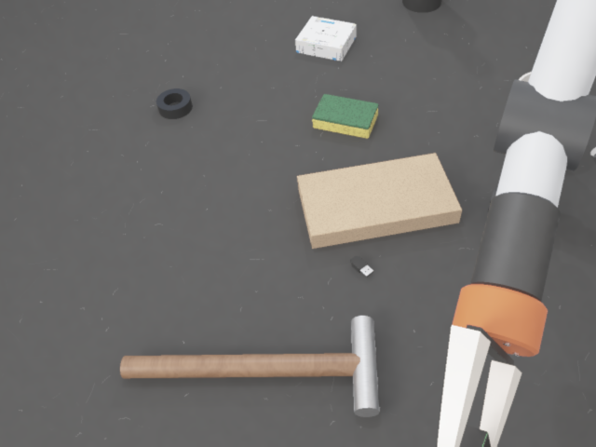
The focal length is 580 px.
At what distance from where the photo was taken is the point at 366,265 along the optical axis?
0.75 meters

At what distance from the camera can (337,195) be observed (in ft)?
2.62

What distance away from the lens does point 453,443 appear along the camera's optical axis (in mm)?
353

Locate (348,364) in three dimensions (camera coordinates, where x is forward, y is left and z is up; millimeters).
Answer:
(645, -56, -156)

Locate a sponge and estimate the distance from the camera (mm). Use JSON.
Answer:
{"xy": [345, 115], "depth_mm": 908}

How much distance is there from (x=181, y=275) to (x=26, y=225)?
25.2cm

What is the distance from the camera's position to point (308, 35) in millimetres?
1046

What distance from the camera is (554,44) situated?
17.15 inches

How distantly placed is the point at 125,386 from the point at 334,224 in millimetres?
322

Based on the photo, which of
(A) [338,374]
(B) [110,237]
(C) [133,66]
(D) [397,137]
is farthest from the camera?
(C) [133,66]

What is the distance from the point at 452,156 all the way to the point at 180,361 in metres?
0.49

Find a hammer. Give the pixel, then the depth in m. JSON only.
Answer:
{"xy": [277, 366], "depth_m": 0.650}

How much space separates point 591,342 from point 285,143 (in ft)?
1.66

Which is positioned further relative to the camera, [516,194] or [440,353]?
[440,353]

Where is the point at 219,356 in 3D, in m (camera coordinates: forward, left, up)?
(0.664, 0.089, -0.150)

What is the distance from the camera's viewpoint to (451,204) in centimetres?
77.5

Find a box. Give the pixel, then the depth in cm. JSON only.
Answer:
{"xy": [377, 200], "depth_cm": 78.8}

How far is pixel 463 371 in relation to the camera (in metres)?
0.35

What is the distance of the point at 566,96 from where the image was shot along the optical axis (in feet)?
1.43

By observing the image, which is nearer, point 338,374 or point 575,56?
point 575,56
